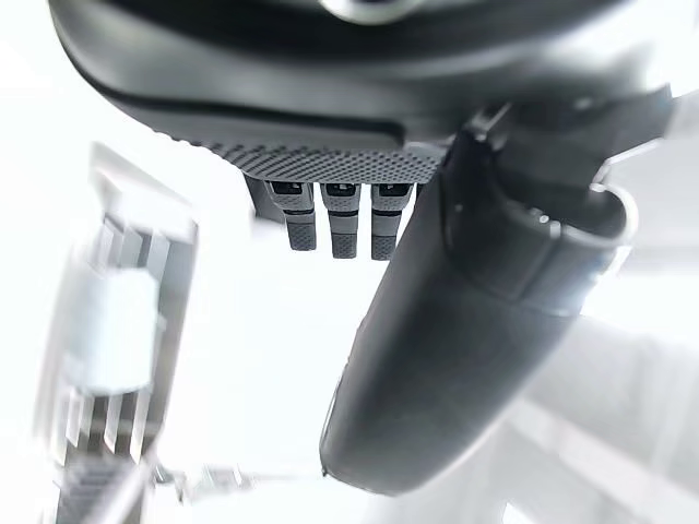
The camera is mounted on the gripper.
how far away is the spot at pixel (417,294) from the camera in this shot
(in centimeters)
5.6cm
The spot at pixel (384,436) is less than 3cm from camera, true?
no
Range to the spot at pixel (250,88) in centimeters?
4.6cm
